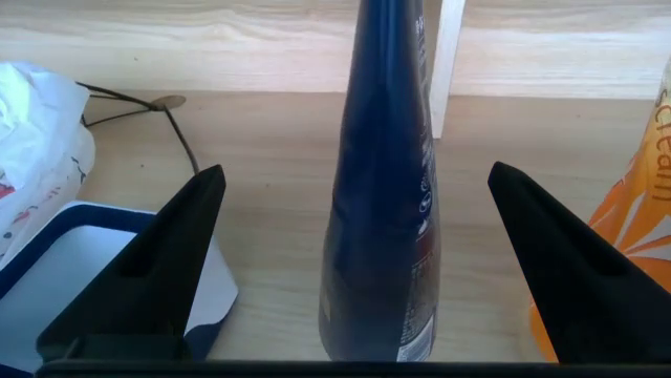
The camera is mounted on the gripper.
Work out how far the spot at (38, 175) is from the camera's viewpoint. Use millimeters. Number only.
262

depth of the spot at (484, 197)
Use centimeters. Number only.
28.0

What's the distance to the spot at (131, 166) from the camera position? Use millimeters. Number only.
347

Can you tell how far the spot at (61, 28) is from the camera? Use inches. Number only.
16.8

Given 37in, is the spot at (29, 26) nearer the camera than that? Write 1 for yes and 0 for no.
1

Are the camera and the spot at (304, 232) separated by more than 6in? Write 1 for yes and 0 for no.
1

